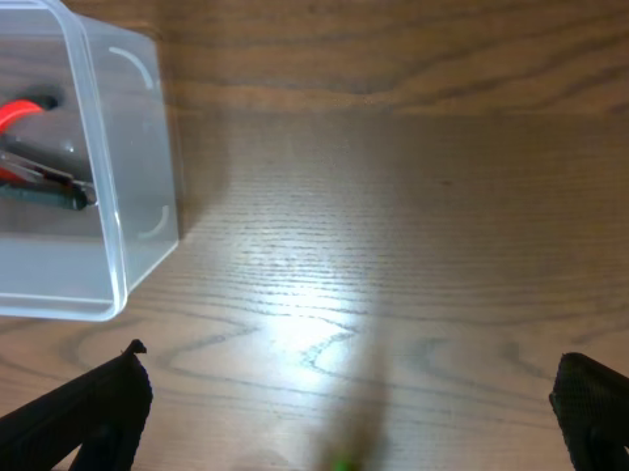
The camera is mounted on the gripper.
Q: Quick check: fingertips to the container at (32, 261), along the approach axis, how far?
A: 9.9 inches along the approach axis.
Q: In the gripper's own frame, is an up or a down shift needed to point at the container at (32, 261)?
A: Go down.
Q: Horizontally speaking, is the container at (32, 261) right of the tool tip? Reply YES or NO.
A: NO
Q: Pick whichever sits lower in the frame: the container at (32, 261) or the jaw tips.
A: The jaw tips are lower in the frame.
